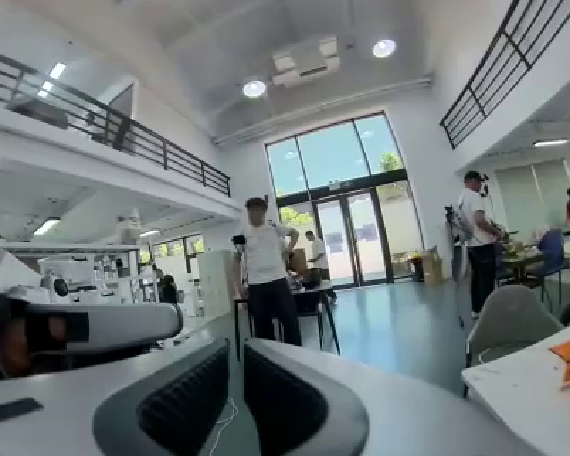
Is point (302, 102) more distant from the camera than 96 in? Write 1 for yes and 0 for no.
1
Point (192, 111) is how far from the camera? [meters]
4.544 m or so.
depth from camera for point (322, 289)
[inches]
Maybe 92.3 in.
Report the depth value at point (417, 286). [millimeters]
Looks like 4340 mm.
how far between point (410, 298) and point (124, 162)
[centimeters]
~518.9 cm
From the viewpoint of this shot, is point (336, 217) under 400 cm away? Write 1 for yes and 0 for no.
0
